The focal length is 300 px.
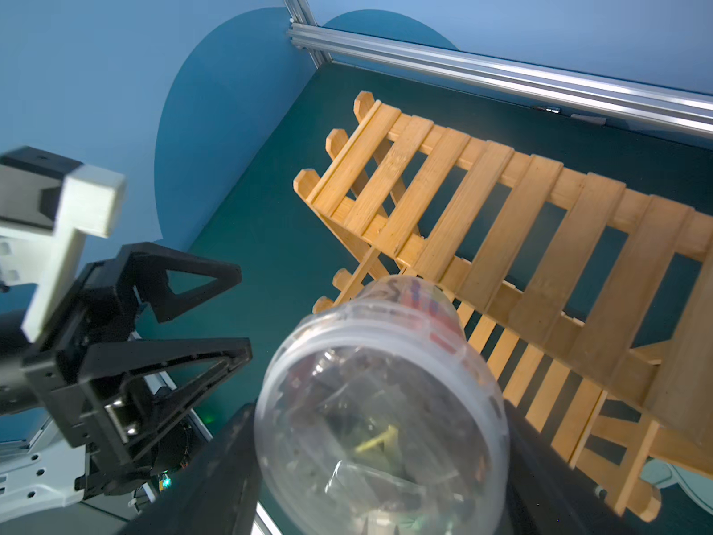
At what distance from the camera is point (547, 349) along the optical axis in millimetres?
154

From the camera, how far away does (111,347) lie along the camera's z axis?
0.16 meters

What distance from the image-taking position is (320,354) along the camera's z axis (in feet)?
0.27

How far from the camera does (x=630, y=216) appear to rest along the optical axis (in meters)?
0.16

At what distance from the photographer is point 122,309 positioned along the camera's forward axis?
20.0 cm

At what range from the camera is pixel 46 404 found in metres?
0.15

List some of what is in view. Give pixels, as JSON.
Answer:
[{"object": "container", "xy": [381, 403]}]

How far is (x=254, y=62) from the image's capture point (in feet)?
2.08

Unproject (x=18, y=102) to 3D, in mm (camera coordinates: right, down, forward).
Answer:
(-488, -221, 435)

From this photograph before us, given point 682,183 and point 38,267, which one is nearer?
point 38,267

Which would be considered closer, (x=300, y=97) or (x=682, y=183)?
(x=682, y=183)

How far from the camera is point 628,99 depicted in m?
0.38

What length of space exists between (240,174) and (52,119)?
325mm

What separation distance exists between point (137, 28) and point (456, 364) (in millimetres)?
685

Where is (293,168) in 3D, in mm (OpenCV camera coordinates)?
(-134, -201, 642)

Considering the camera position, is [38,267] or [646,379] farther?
[38,267]

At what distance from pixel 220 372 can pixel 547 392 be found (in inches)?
14.41

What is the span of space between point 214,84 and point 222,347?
0.61 m
